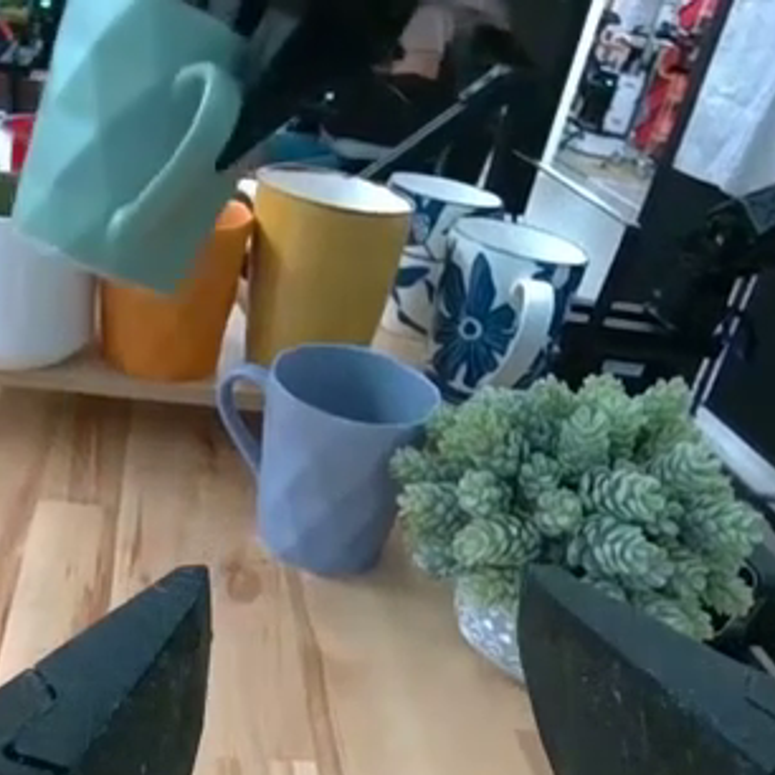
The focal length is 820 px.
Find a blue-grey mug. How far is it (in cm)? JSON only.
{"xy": [333, 429], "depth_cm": 38.7}
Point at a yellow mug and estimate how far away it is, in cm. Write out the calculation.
Position in the image: (333, 219)
Edge pixels: (253, 263), (397, 272)
Apparent size = sqrt((397 - 253)^2 + (272 - 263)^2) = 144 px
Actual size ≈ 8.4 cm
Distance = focal length * actual size / apparent size = 820 * 8.4 / 144 = 47.8 cm
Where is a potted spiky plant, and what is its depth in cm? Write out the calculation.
Position in the image: (563, 477)
Edge pixels: (410, 551), (731, 486)
Apparent size = sqrt((731 - 410)^2 + (551 - 486)^2) = 328 px
Actual size ≈ 13.6 cm
Distance = focal length * actual size / apparent size = 820 * 13.6 / 328 = 34.0 cm
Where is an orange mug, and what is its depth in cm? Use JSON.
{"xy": [158, 327], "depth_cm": 47.5}
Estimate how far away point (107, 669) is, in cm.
7.5
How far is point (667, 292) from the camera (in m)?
0.864
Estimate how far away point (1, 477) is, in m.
0.462
